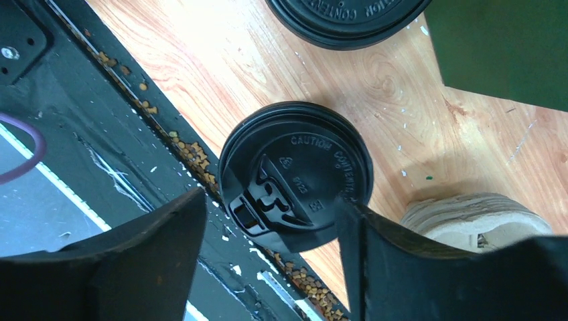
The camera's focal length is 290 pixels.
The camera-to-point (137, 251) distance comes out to 7.7 cm.
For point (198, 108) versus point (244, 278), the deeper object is point (244, 278).
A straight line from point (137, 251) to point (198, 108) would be 20.5 cm long.
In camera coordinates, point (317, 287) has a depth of 34.9 cm.
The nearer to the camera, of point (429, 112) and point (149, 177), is point (429, 112).
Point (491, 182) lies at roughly 27.3 cm from the camera.
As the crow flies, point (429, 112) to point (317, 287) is 23.7 cm.
